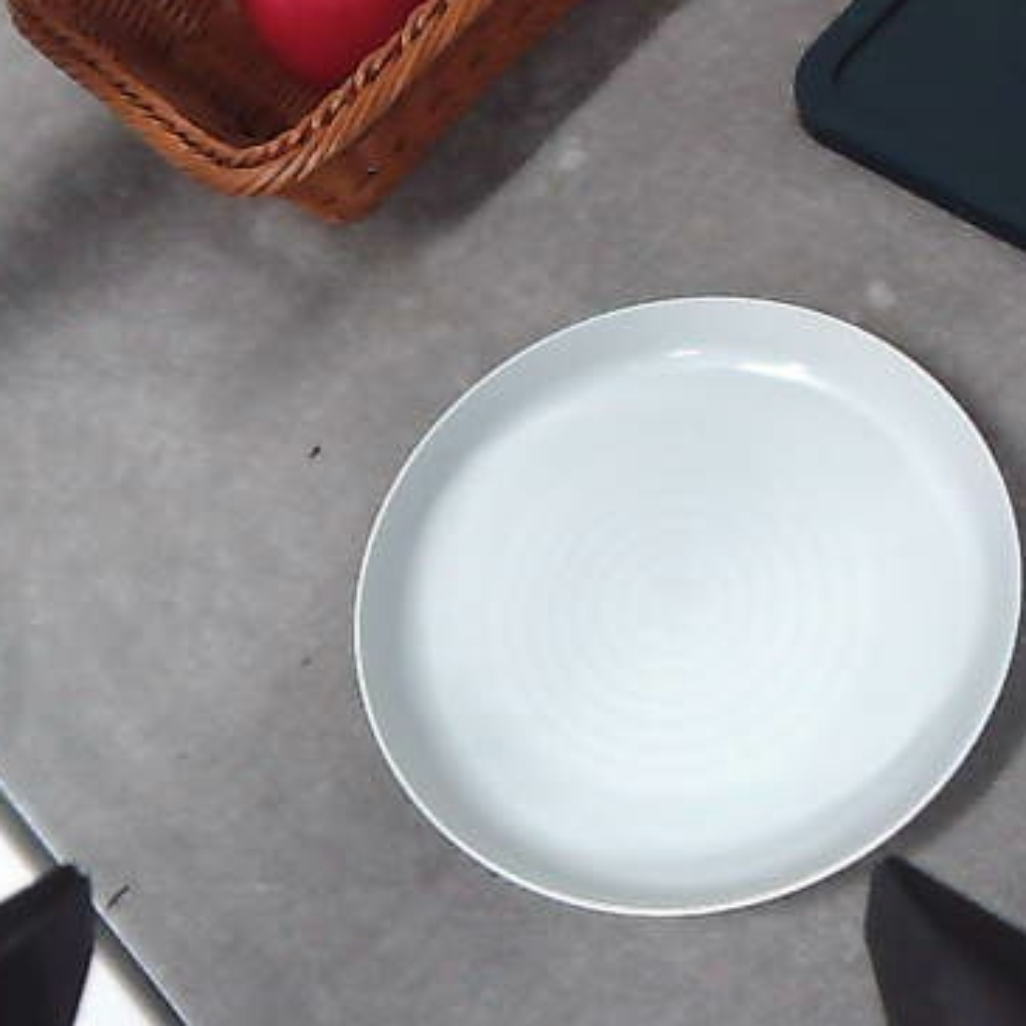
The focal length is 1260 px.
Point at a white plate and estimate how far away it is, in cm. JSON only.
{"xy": [690, 605], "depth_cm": 36.4}
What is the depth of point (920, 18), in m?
0.42
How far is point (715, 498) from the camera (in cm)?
37.4
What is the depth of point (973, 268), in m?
0.38
